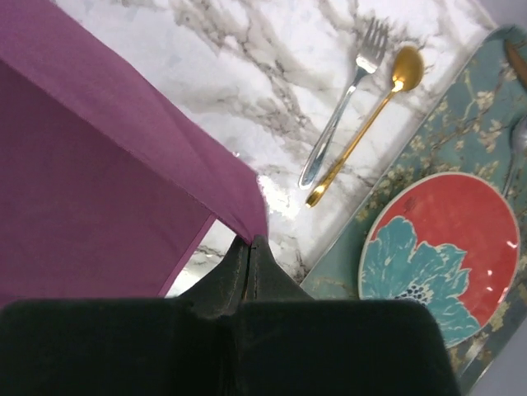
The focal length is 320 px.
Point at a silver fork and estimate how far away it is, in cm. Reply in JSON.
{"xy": [372, 49], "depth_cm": 33.9}
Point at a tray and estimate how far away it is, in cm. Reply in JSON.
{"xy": [462, 136], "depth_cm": 37.7}
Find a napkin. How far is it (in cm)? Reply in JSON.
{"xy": [116, 185], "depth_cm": 28.7}
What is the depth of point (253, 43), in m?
0.310
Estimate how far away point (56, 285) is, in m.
0.292
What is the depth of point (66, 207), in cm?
28.1
